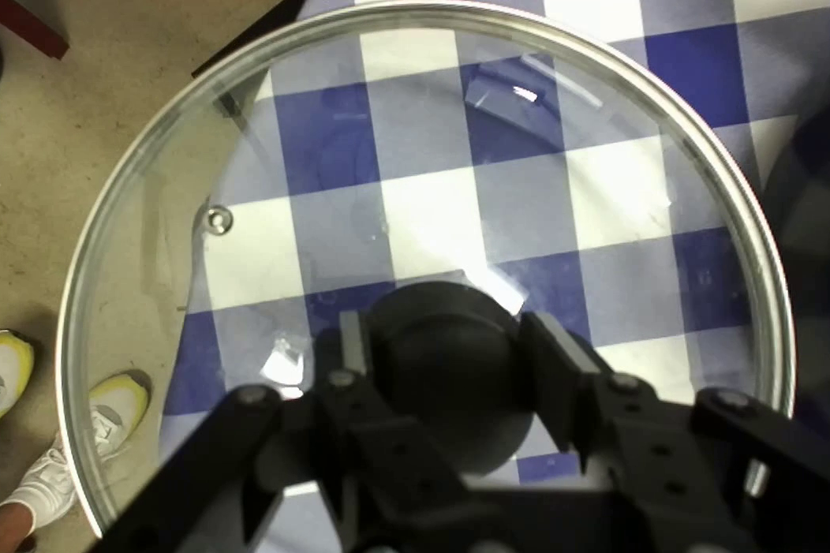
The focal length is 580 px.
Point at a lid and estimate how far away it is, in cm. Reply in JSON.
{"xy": [424, 140], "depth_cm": 25.0}
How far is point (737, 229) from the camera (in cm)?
18.9
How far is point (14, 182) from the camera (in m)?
0.981
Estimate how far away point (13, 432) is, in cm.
102.0
